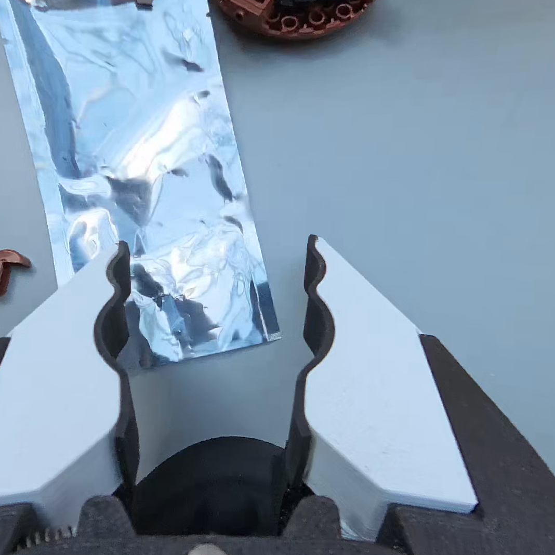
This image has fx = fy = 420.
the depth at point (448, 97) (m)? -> Close to 0.19 metres.
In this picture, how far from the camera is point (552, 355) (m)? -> Approximately 0.17 metres.
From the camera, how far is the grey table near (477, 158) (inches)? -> 7 inches, roughly.
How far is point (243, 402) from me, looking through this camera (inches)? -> 6 inches or so.
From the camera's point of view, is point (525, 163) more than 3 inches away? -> yes
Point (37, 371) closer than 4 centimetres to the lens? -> no
